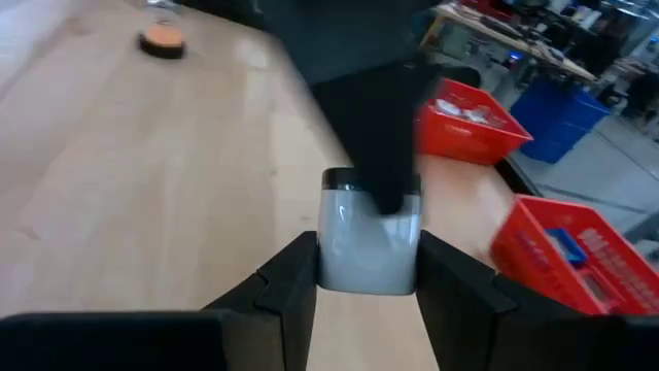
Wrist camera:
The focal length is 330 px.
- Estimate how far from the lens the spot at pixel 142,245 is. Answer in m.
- 0.190 meters
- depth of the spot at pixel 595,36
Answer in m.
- 3.486 meters
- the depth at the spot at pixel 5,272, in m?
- 0.156 meters
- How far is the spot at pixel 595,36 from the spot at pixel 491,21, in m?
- 2.189 meters
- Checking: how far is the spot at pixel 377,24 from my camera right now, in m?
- 0.088 meters
